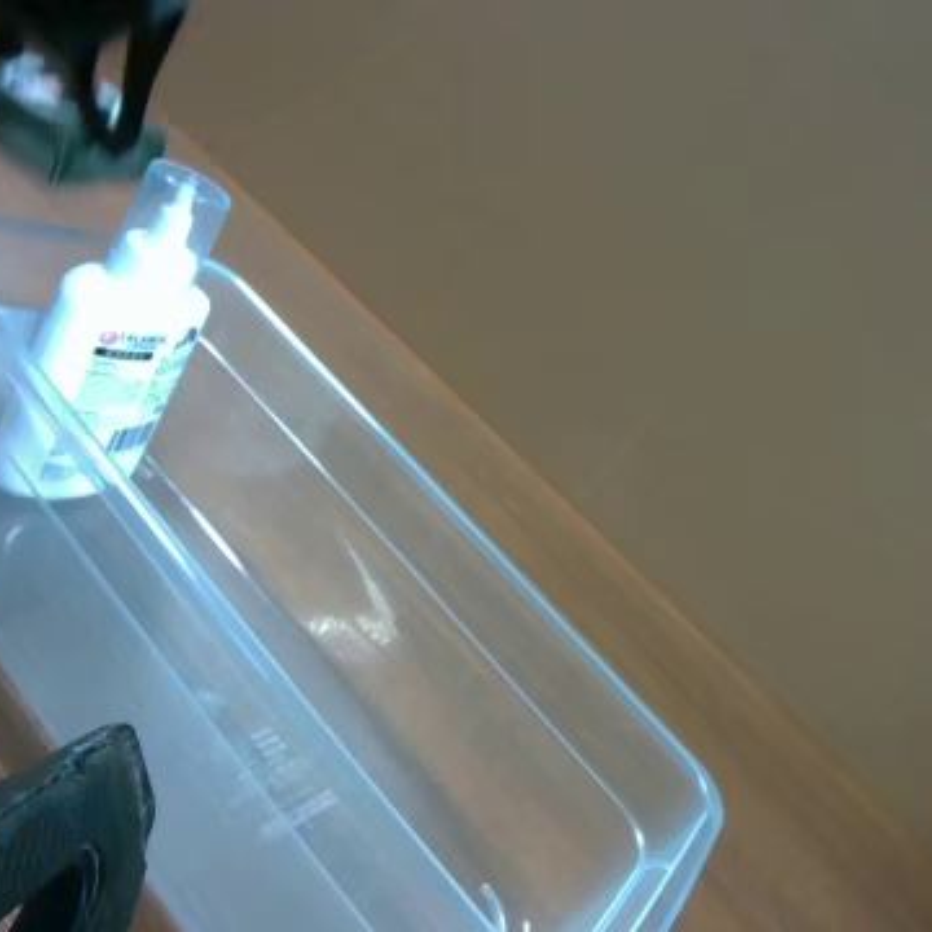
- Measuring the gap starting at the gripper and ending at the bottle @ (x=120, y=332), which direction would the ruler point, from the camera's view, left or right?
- Left
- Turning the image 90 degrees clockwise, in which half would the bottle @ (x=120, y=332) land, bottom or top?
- Top
